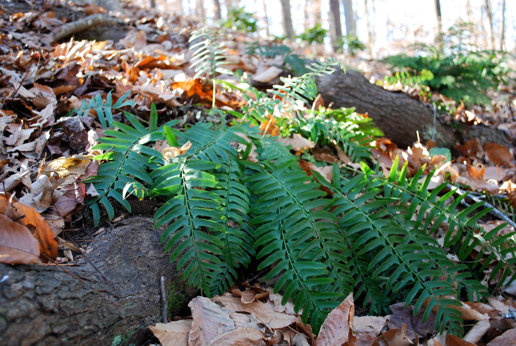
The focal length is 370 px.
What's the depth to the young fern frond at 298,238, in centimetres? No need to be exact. Approximately 58 centimeters
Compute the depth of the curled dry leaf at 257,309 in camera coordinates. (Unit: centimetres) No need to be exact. Approximately 57 centimeters
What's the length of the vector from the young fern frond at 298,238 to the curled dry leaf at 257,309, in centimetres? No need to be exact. Approximately 13 centimeters
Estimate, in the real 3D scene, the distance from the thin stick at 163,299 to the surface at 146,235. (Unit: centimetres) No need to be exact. Approximately 10 centimeters
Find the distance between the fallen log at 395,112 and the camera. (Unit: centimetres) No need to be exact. Approximately 116 centimeters
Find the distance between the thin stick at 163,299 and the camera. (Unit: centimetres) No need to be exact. Approximately 53 centimeters
